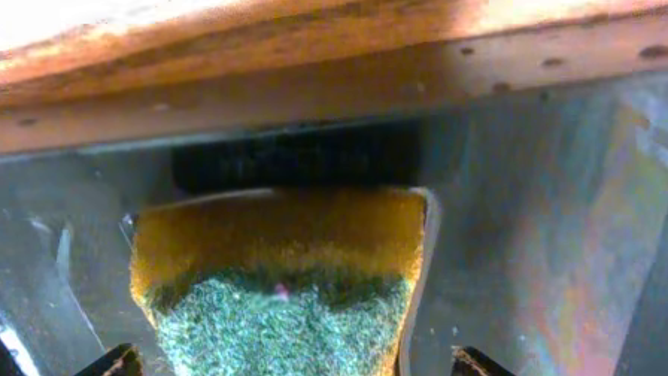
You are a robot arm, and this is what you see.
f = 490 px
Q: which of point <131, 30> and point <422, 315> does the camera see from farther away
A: point <422, 315>
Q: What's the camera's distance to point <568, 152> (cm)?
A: 9.9
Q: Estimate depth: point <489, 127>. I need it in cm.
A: 9.6
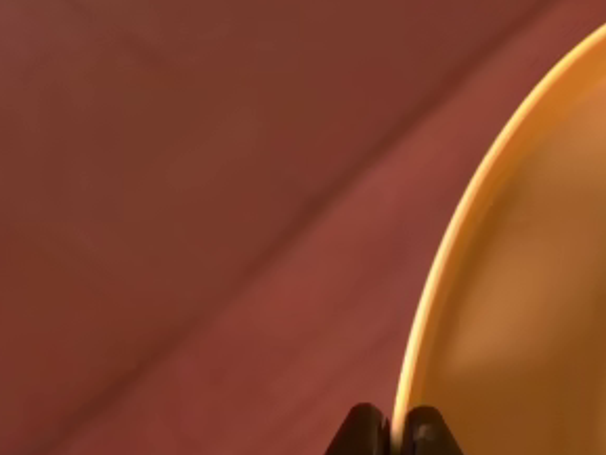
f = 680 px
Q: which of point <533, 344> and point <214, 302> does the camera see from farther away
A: point <214, 302>
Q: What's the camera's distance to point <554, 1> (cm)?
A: 52.7
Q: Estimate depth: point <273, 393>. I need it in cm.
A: 51.3
